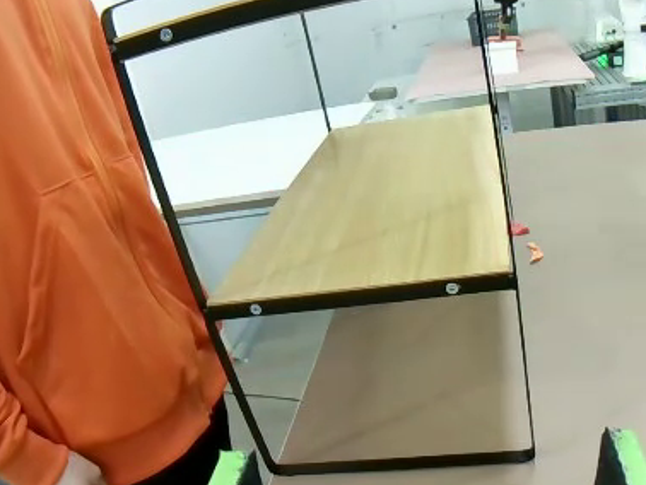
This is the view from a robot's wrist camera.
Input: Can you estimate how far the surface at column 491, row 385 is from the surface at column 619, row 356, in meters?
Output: 0.117 meters.
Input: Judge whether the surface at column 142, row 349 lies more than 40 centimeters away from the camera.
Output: Yes.
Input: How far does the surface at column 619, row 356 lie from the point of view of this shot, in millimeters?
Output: 487 millimeters.
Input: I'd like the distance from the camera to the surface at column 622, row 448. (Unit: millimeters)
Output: 116 millimeters.
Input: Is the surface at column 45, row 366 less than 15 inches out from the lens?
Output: No.
